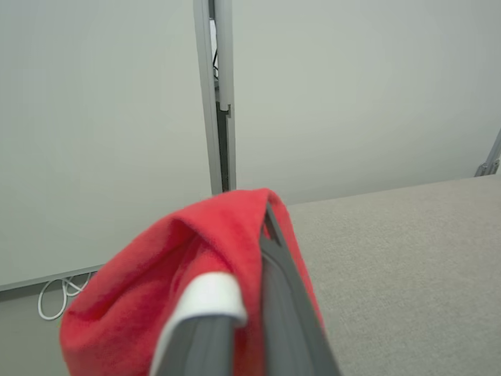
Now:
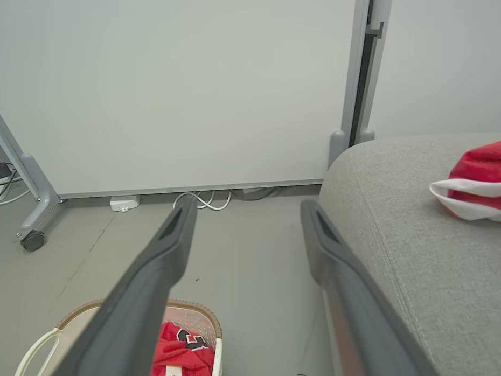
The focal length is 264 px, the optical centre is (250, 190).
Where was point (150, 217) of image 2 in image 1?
[11, 316]
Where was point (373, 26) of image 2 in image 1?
[222, 107]
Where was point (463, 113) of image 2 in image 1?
[314, 172]
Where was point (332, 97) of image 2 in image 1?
[196, 170]
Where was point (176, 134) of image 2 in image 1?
[28, 222]
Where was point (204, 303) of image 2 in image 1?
out of view
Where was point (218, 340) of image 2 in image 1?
out of view
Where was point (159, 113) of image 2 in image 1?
[1, 203]
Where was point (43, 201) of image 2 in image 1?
out of view
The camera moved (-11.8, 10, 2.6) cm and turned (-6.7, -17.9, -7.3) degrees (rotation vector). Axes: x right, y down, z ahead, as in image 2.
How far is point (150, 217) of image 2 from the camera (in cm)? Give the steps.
Match in image 1: (11, 316)
Lens distortion: too large to triangulate
Depth by eye: about 87.1 cm
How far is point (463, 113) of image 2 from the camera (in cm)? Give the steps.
Match in image 1: (314, 172)
Lens distortion: too large to triangulate
Depth by eye: about 68.5 cm
